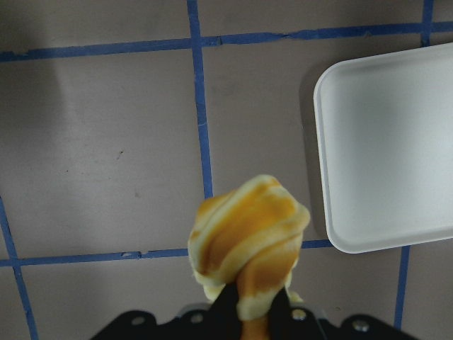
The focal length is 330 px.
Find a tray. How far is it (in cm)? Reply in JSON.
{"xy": [384, 106], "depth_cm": 35.6}
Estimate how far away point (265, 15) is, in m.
0.332
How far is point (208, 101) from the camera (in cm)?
35.5
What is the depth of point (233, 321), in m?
0.111
